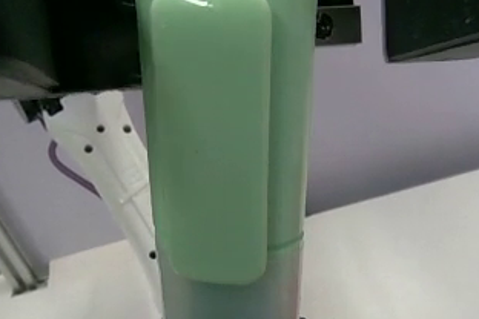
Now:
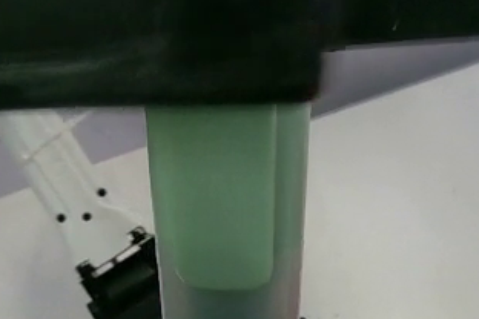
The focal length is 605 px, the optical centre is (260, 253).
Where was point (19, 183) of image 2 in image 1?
[85, 243]
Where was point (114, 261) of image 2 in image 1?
hidden
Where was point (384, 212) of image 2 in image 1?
[437, 283]
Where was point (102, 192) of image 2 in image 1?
hidden
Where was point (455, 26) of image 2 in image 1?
moved
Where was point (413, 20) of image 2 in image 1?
moved
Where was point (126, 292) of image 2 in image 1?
out of view
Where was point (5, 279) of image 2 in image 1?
out of view
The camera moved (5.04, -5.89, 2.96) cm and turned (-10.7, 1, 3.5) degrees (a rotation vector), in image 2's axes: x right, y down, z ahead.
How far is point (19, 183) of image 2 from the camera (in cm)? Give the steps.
In image 1: (85, 243)
Lens distortion: small
Corrected for the turn = (85, 243) rotated by (10.7, -1, -3.5) degrees = (66, 139)
Shift in x = 66 - 19 = 47 px
Pixels from centre = 66 - 260 = -194 px
Depth = (focal length × move right - pixels from centre × move ahead) / shift = (605 × 5.04 - (-194) × 2.96) / 47 = (3049.2 - (-574.24)) / 47 = 3623.44 / 47 = 77.1 cm
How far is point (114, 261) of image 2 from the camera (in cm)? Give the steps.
In image 1: hidden, so can't triangulate
Estimated depth ≈ 45.8 cm
